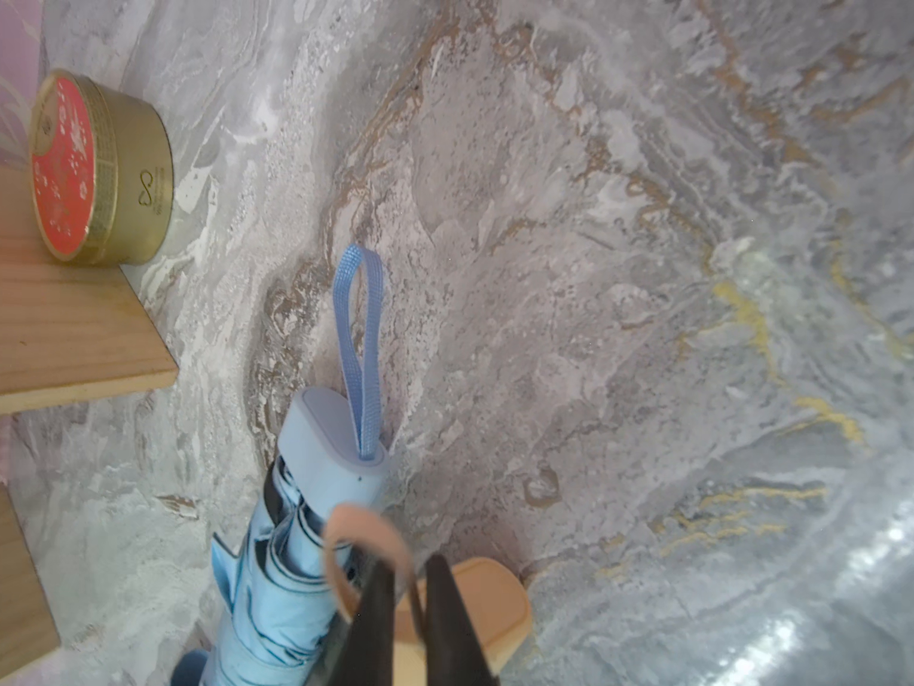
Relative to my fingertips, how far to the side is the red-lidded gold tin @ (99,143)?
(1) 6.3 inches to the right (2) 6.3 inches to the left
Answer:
2
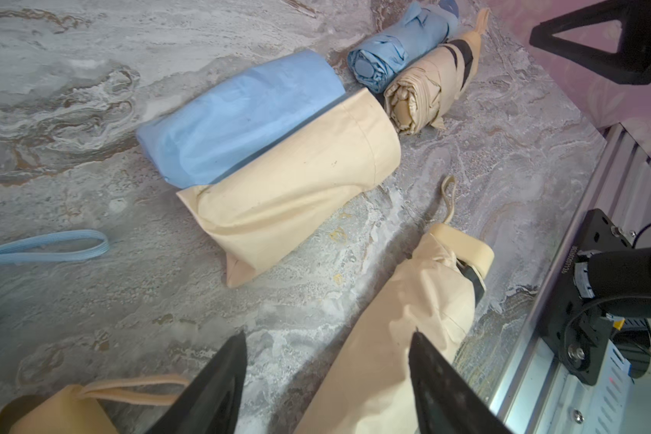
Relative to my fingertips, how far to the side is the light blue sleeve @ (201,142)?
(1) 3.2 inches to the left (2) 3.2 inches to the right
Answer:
1
